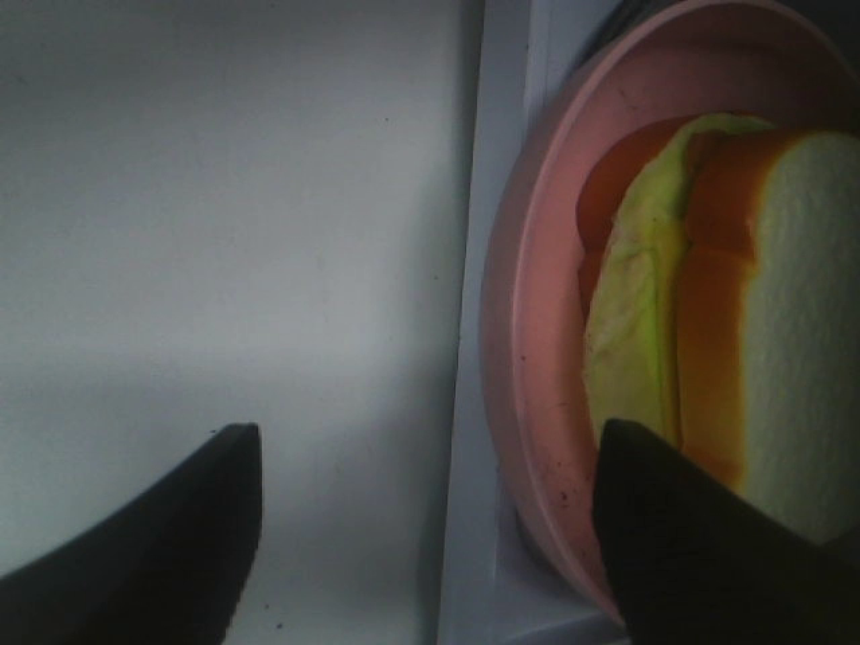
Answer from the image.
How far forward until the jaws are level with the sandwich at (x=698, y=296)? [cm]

Estimated 9.5 cm.

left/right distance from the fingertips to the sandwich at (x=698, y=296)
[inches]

Should be 3.4 in to the right.

